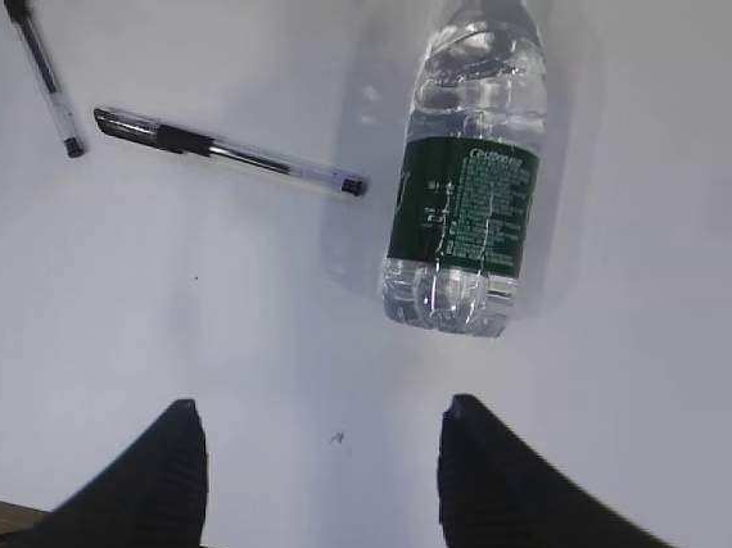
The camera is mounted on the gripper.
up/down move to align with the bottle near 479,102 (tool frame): 3.3 centimeters up.
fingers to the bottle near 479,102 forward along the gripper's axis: 17.2 centimeters.
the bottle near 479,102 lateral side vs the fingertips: Right.
